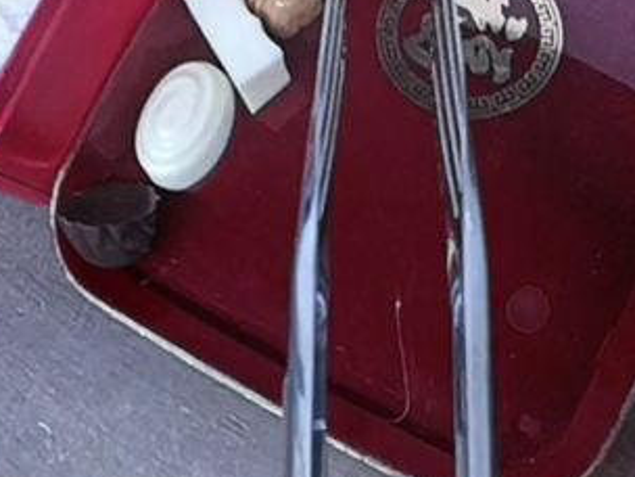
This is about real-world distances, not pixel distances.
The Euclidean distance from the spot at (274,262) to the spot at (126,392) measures 6.1 centimeters.
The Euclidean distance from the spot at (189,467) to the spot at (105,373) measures 3.8 centimeters.
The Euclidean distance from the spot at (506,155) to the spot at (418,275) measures 4.1 centimeters.
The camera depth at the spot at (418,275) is 19.3 centimeters.
